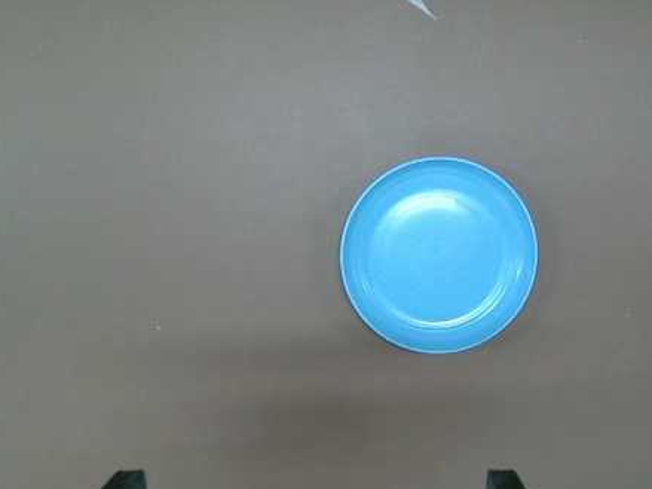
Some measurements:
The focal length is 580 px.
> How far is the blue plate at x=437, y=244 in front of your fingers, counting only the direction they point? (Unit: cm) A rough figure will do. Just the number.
43
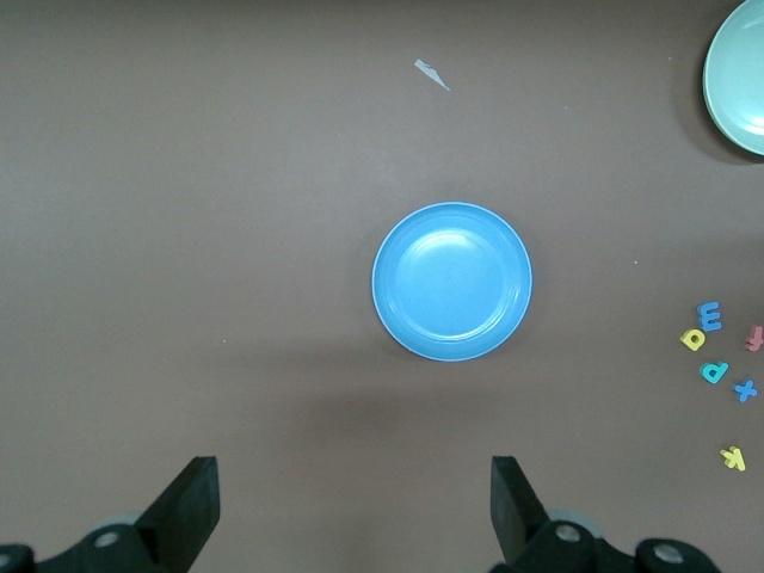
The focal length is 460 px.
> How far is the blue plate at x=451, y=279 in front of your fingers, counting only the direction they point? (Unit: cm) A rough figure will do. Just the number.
43
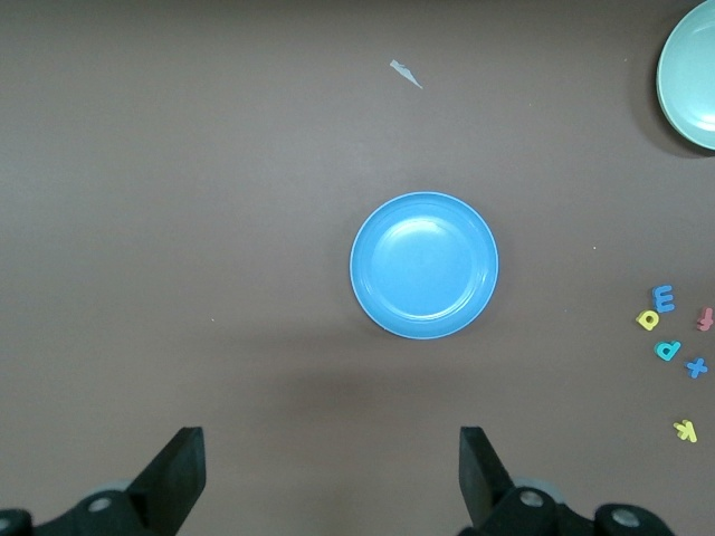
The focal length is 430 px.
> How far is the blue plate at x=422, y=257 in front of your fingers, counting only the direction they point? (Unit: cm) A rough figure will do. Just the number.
43
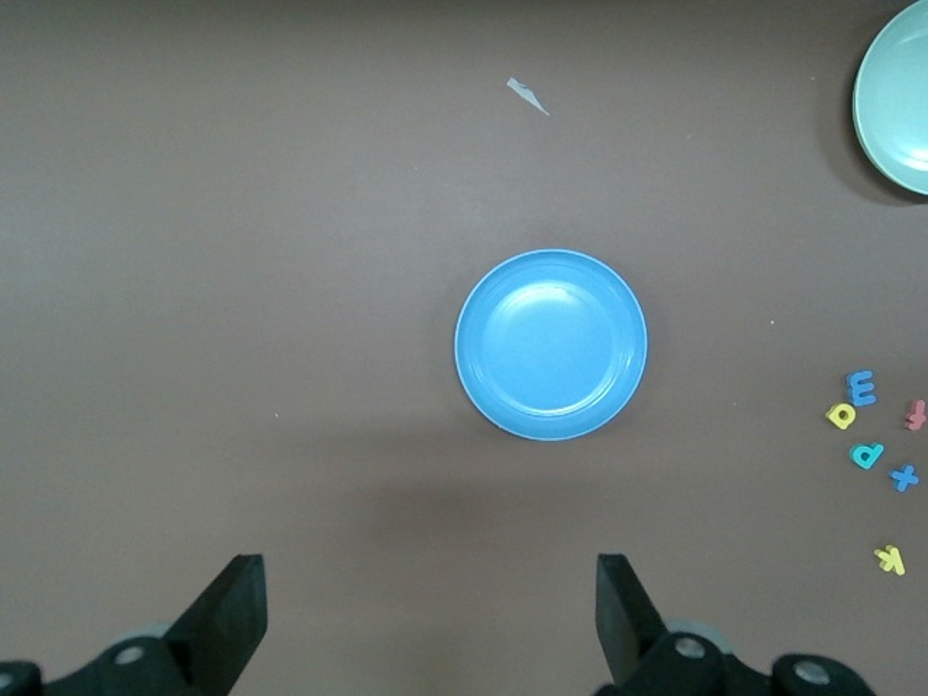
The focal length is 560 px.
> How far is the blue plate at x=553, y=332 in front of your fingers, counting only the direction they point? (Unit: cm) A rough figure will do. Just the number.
43
